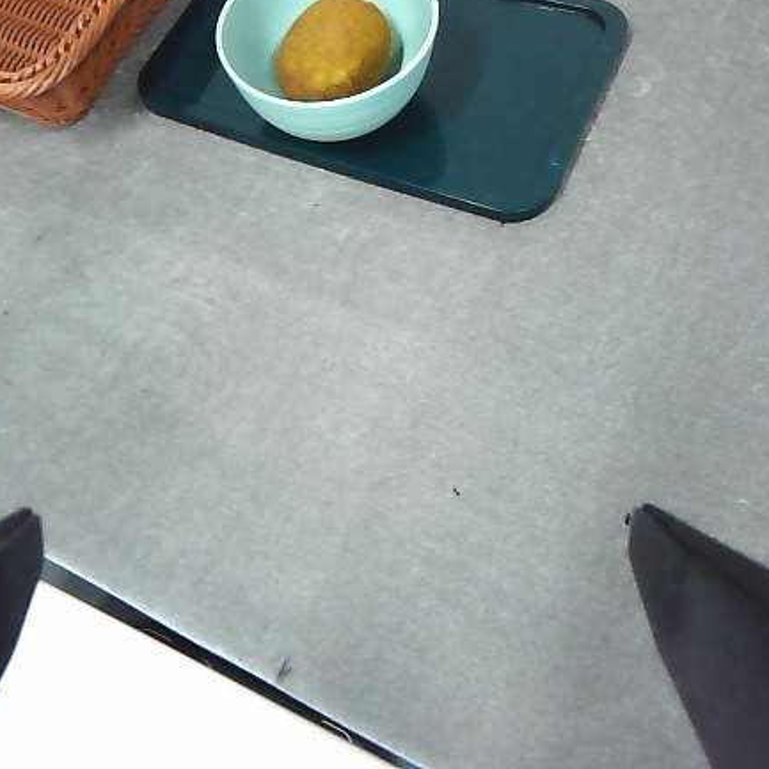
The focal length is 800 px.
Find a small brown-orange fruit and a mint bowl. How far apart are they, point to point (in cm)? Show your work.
Small brown-orange fruit: at (336, 48), depth ≈ 43.4 cm
Mint bowl: at (247, 75), depth ≈ 44.3 cm
Difference across the image ≈ 5.0 cm
Depth difference = 44.3 - 43.4 = 0.9 cm
Straight-line distance = √(difference across the image² + depth difference²) = √(5.0² + 0.9²) = 5.1 cm
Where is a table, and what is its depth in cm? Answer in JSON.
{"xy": [288, 398], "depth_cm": 39.6}
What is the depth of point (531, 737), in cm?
31.7
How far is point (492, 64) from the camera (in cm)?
47.3
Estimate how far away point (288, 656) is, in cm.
34.2
